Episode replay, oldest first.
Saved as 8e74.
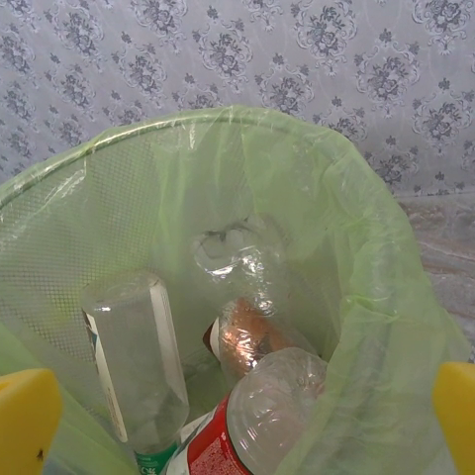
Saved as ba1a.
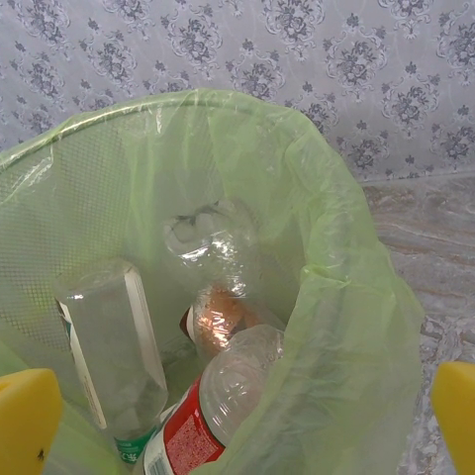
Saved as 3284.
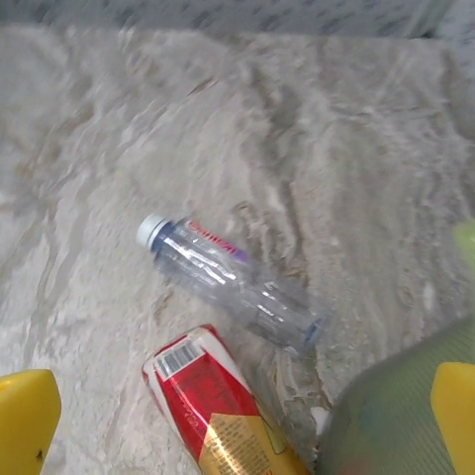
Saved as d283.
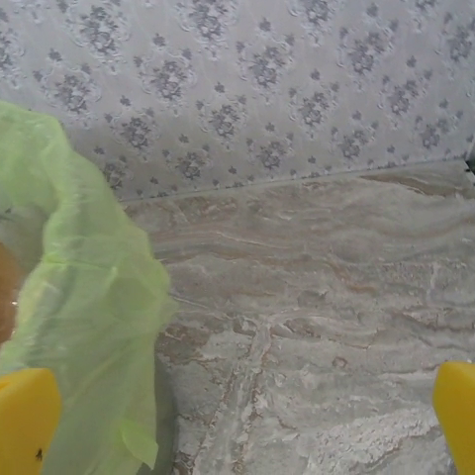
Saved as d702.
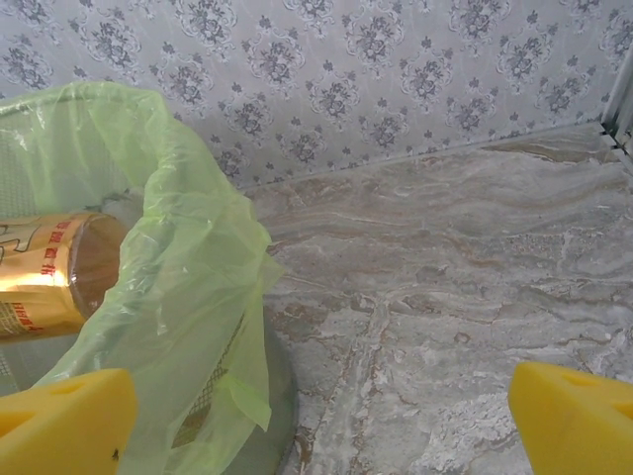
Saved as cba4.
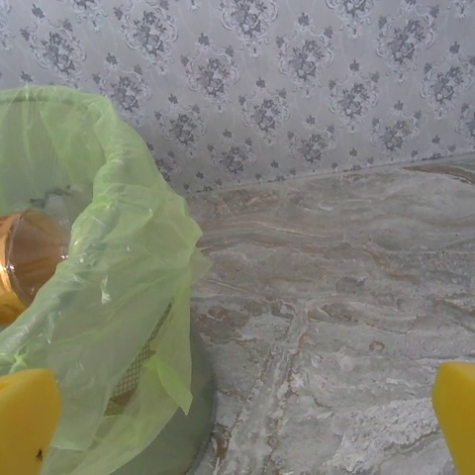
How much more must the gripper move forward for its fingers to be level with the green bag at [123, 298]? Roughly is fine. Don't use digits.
Five centimetres.
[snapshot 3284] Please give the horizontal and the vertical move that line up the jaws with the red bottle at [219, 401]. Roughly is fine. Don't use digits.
Left by two centimetres, then down by fourteen centimetres.
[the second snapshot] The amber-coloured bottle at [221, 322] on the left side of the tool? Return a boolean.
True
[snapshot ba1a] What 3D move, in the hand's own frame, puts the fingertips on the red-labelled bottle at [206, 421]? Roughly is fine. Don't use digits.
Left by two centimetres, then down by nine centimetres, then forward by seven centimetres.
